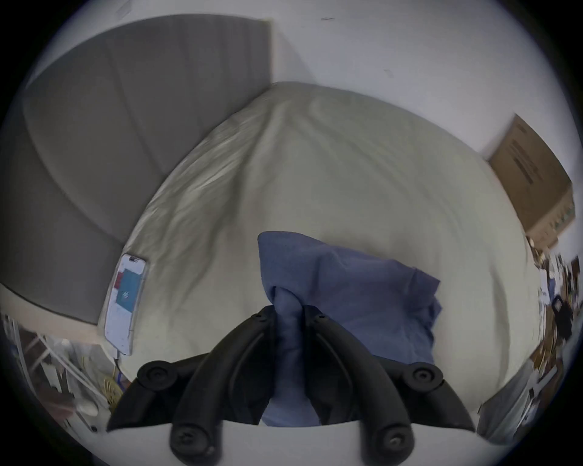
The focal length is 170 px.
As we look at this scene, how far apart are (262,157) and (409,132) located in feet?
1.77

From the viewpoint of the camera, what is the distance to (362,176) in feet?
0.98

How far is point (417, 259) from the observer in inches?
8.60

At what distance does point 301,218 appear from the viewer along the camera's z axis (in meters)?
0.25

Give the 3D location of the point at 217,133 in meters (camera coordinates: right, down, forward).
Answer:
(-0.195, -0.264, 0.375)

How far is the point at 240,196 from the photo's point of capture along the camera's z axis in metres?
0.26

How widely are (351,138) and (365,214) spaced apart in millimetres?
235

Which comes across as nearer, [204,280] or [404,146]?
[204,280]

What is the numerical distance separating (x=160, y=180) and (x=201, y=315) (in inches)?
10.25

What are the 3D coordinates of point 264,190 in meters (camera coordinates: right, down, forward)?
(-0.044, -0.070, 0.269)

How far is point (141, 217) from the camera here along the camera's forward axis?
0.758 ft

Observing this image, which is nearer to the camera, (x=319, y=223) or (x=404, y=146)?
(x=319, y=223)

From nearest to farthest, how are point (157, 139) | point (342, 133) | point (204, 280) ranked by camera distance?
point (204, 280) → point (157, 139) → point (342, 133)

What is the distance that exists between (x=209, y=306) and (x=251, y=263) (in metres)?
0.07

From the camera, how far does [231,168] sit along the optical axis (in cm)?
29.5

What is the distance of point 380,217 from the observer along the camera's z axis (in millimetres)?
253

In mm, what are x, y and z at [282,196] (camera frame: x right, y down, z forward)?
(-15, -58, 264)

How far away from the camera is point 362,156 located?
33.0 centimetres

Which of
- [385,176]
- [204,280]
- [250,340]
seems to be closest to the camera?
[250,340]

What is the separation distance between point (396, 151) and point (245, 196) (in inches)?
15.42

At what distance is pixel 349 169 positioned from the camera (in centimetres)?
30.5

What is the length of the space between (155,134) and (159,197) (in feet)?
0.39

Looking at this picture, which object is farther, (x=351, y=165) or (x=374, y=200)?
(x=351, y=165)
